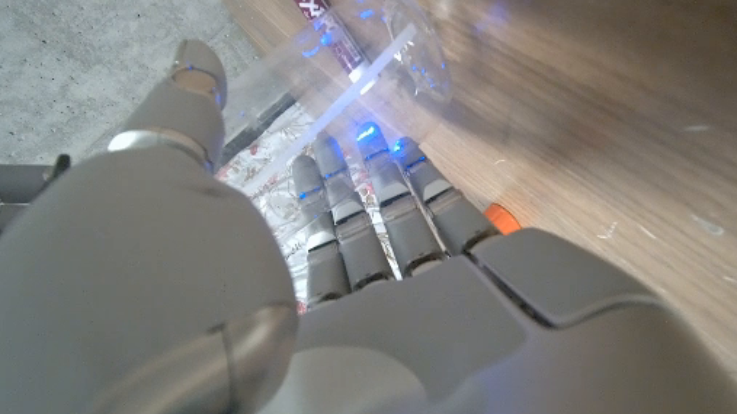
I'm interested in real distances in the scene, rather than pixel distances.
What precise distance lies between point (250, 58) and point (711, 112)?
0.92m

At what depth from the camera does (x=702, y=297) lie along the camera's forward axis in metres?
0.12

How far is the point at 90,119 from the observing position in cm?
71.2

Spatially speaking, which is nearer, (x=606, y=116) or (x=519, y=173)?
(x=606, y=116)

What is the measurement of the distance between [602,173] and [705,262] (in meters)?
0.04

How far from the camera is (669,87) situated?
0.08 metres

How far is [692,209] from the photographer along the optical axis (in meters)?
0.10

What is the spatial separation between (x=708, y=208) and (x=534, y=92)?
62 mm

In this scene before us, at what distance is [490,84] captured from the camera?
14.3cm

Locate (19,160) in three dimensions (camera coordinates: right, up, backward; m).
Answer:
(-0.735, 0.090, -0.677)

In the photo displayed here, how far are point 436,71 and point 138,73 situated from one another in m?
0.82

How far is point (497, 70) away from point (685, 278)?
10.2cm

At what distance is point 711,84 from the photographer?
0.08 metres

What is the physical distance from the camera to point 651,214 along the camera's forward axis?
118 millimetres

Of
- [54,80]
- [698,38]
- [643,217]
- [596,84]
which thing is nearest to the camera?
[698,38]

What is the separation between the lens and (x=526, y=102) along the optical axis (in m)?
0.13

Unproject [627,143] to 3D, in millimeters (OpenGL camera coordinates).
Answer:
(83, 19, -105)

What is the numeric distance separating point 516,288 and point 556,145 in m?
0.09

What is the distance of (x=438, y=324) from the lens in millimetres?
62

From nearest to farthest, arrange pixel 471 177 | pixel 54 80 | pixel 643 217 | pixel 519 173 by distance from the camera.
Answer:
pixel 643 217, pixel 519 173, pixel 471 177, pixel 54 80

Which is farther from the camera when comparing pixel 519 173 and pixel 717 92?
pixel 519 173

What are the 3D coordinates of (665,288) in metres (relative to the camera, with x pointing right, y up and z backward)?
(0.126, -0.032, -0.140)
